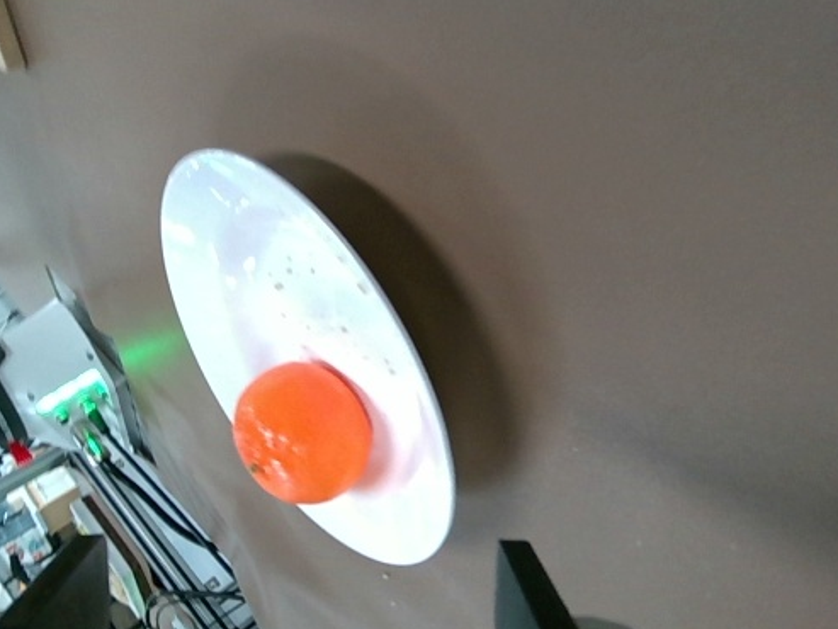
- is a 3 cm opening between the fingers too small for the orange located at [303, 430]?
- yep
- which way does the orange located at [303, 430] move in the image to get to the plate located at [269, 286], up or down?
- up
- Would the plate located at [269, 286] need to be nudged right or left to be horizontally centred in the image?
- right
